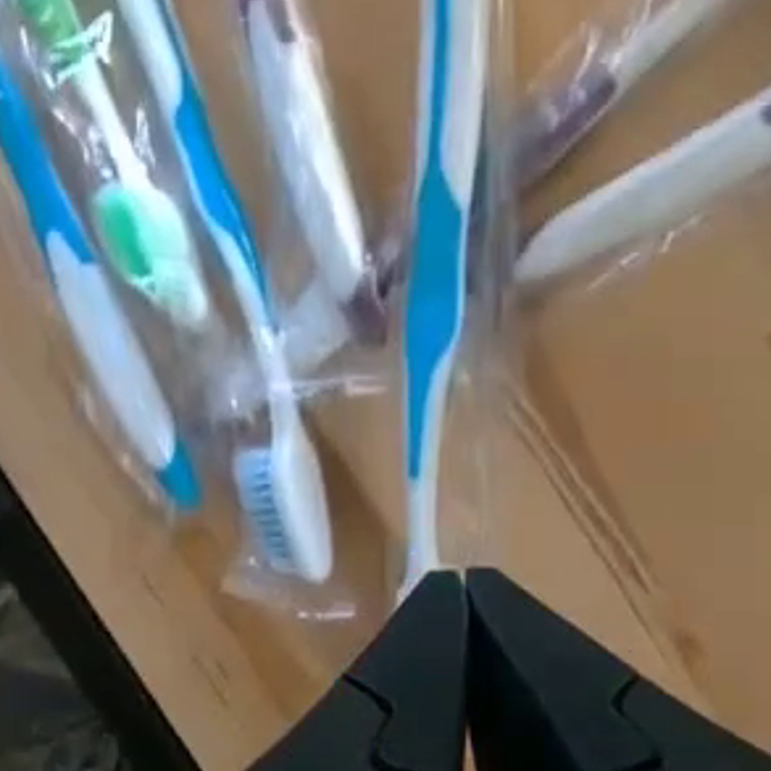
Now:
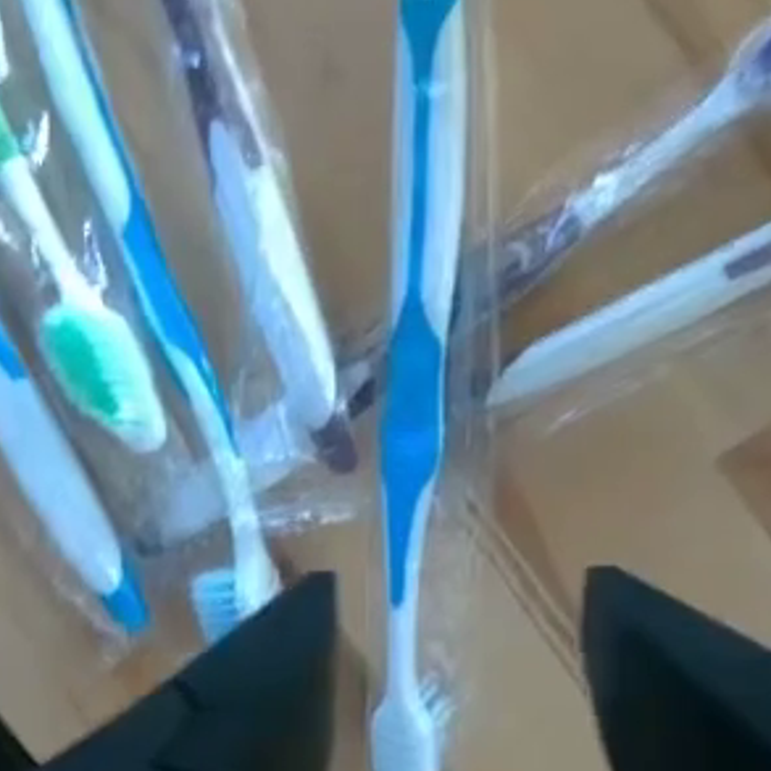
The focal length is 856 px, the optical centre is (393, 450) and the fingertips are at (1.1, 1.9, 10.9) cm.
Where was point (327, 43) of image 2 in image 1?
out of view
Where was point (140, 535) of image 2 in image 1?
[191, 411]
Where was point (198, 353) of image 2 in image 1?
[239, 231]
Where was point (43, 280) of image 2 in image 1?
[101, 164]
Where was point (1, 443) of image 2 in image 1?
[73, 325]
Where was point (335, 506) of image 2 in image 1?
[364, 379]
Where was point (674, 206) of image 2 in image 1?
[714, 50]
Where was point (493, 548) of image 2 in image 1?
[530, 435]
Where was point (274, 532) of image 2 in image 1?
[309, 406]
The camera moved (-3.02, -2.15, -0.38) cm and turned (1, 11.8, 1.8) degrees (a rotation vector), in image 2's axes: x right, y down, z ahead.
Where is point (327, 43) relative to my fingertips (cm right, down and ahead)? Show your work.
Match in image 1: out of view, so can't triangulate
Estimated depth: about 16.5 cm
Right of the camera = (x - centre x) * depth / focal length = (327 - 393) * 16.5 / 856 = -1.3 cm
Down from the camera = (y - centre y) * depth / focal length = (43 - 450) * 16.5 / 856 = -7.8 cm
Offset = (right, down, depth) - fingertips = (-1.3, -7.8, 16.5) - (1.1, 1.9, 10.9) = (-2.4, -9.7, 5.6) cm
Is that point where the fingertips would close? no
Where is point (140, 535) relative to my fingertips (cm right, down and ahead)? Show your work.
Match in image 1: (191, 411)
Lens distortion: small
Without the rotation = (191, 411) rotated by (-1, -11.8, -1.8) degrees = (-8, 433)
Parallax in x = -8 - 140 = -148 px
Pixels from centre = -8 - 393 = -401 px
Depth = (focal length * move right - pixels from centre * move ahead) / parallax = (856 * (-3.02) - (-401) * (-0.38)) / (-148) = (-2585.12 - 152.38) / (-148) = -2737.5 / (-148) = 18.5 cm
Right of the camera = (x - centre x) * depth / focal length = (140 - 393) * 18.5 / 856 = -5.5 cm
Down from the camera = (y - centre y) * depth / focal length = (535 - 450) * 18.5 / 856 = 1.8 cm
Offset = (right, down, depth) - fingertips = (-5.5, 1.8, 18.5) - (1.1, 1.9, 10.9) = (-6.6, -0.1, 7.6) cm
Is that point where the fingertips would close? no
